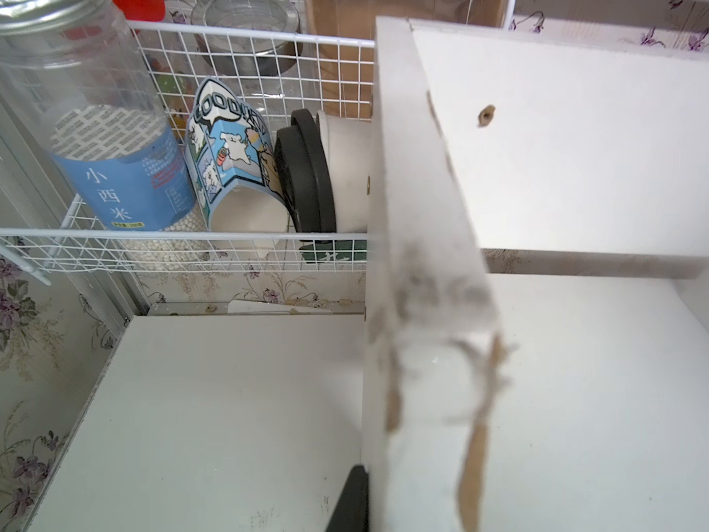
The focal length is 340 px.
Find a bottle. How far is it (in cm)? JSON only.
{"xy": [115, 159], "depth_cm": 17.6}
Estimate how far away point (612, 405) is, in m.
0.14
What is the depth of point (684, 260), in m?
0.20
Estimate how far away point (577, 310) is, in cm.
17.5
